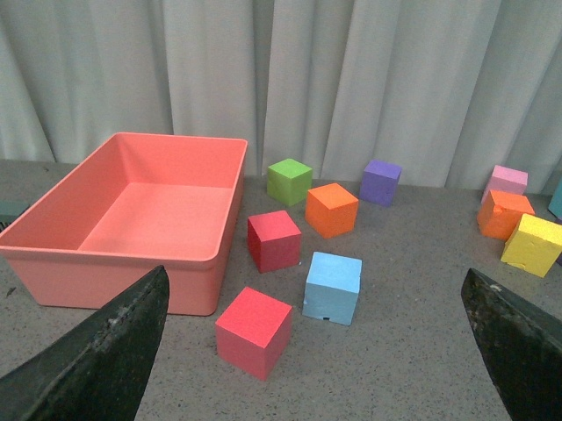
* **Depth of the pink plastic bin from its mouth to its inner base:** 101 mm
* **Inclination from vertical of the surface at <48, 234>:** 2 deg
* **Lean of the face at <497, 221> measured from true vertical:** 3 deg
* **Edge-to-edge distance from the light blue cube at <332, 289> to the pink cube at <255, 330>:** 42 mm
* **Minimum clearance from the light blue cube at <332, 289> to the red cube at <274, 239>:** 44 mm
